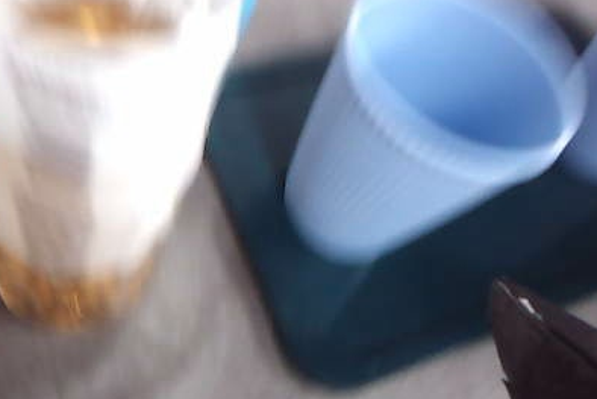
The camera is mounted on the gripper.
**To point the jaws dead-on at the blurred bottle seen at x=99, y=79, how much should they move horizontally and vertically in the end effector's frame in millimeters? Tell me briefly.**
27mm to the left and 36mm up should do it.

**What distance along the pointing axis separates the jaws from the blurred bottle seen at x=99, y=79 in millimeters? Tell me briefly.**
About 21mm.

